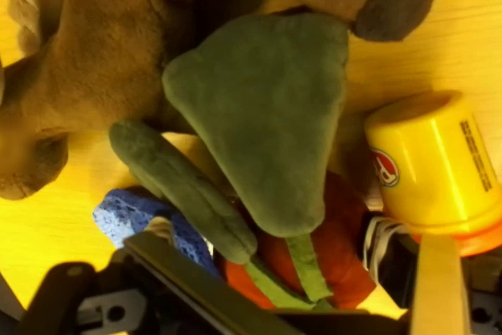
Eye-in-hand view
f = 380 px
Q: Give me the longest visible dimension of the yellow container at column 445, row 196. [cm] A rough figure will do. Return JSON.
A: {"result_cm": 7}
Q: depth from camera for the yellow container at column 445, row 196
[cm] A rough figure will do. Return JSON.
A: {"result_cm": 14}
